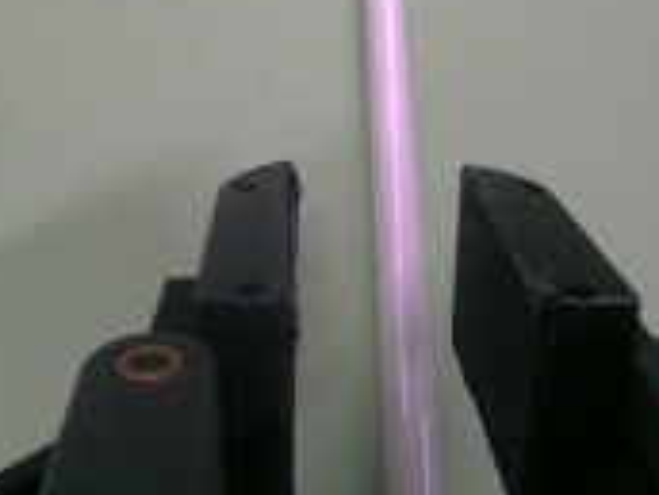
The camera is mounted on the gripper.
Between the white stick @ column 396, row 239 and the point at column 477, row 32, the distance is 0.048 m.
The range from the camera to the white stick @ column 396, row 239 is 0.120 m.
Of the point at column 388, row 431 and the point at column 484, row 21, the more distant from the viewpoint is the point at column 484, row 21.
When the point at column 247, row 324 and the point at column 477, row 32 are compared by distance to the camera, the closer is the point at column 247, row 324.
